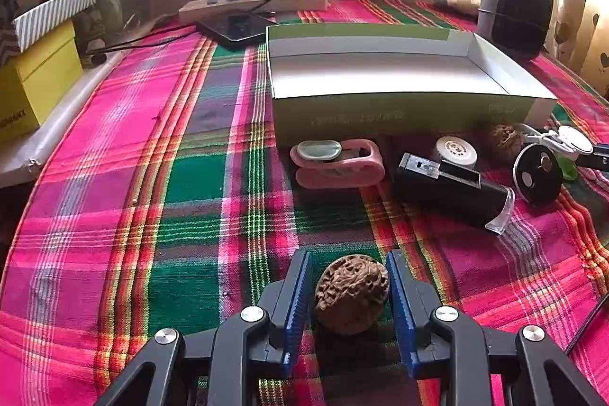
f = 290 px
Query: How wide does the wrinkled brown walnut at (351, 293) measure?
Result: Approximately 27 mm.
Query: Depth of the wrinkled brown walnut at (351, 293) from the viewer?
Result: Estimated at 97 mm.
